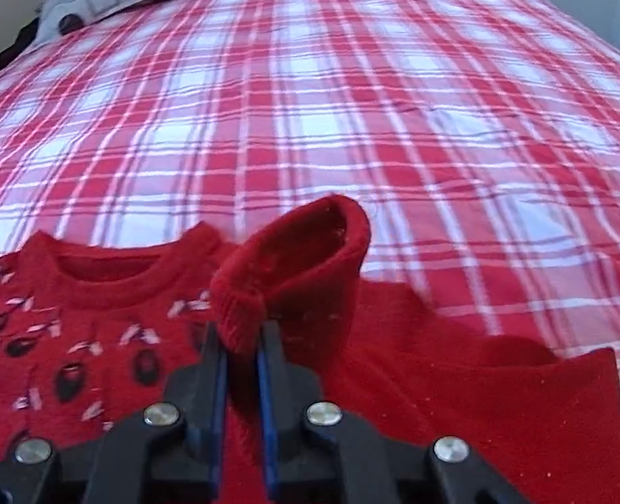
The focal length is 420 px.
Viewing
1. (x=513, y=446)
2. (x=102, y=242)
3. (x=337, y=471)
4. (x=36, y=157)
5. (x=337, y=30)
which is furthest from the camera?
(x=337, y=30)

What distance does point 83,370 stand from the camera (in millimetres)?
226

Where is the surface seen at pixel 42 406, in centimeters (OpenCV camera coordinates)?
(-16.0, 10.0, 20.5)

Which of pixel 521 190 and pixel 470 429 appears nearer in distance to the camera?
pixel 470 429

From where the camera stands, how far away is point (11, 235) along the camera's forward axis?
0.331m

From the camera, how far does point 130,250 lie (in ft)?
0.996

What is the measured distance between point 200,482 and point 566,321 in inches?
10.95

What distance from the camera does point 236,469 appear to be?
17.0 cm

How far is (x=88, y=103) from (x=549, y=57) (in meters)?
0.778

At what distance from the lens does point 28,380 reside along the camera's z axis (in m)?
0.217

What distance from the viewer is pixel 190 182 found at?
1.220 feet

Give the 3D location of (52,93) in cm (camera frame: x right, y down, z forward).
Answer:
(-45.3, -28.5, 59.8)

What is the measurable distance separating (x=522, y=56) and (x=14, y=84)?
100.9 centimetres

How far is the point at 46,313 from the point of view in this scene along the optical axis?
26.1 cm

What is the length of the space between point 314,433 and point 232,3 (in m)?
1.018

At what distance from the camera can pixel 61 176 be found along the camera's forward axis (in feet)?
1.291

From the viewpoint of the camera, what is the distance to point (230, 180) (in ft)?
1.221

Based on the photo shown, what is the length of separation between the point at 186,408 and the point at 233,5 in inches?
38.78

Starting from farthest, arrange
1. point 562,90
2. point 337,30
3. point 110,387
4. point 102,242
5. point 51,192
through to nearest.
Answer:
1. point 337,30
2. point 562,90
3. point 51,192
4. point 102,242
5. point 110,387

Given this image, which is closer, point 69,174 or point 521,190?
point 521,190

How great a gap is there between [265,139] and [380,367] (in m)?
0.279

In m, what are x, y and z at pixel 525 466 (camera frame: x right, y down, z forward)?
(0.123, 0.115, 0.183)

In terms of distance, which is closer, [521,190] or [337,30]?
[521,190]
